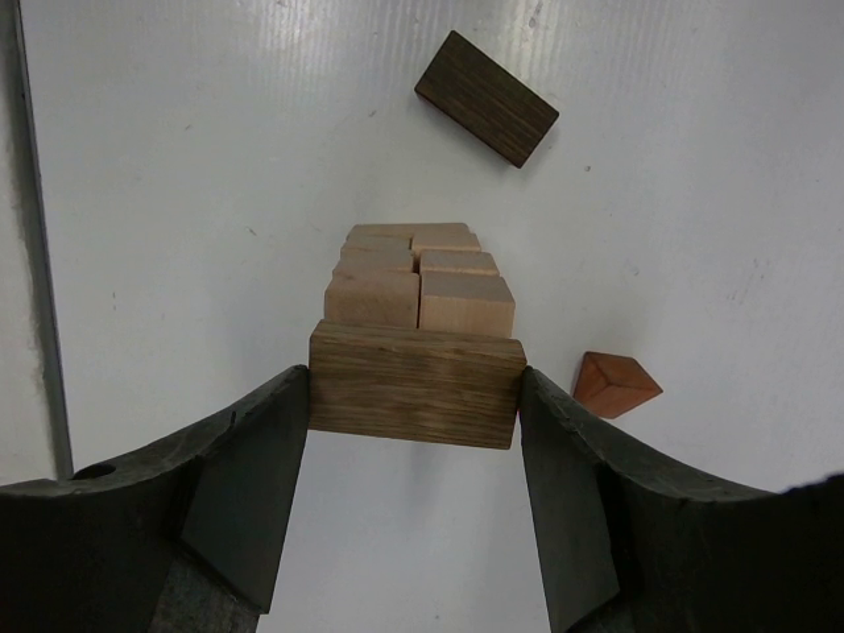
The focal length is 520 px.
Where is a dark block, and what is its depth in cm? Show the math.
Position in the image: (462, 82)
Edges: (433, 60), (541, 140)
Span in the image = sqrt((541 - 433)**2 + (140 - 60)**2) = 134 px
Actual span ~ 5.9 cm
Distance = focal length * actual span / span in the image = 520 * 5.9 / 134 = 22.9 cm
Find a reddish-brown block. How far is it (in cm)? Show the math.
Position in the image: (613, 383)
Edges: (578, 377), (653, 397)
Span in the image = sqrt((653 - 578)**2 + (397 - 377)**2) = 78 px
Actual span ~ 4.3 cm
Distance = focal length * actual span / span in the image = 520 * 4.3 / 78 = 28.7 cm
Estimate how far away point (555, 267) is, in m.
0.285
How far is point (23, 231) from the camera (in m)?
0.272
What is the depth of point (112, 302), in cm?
28.8
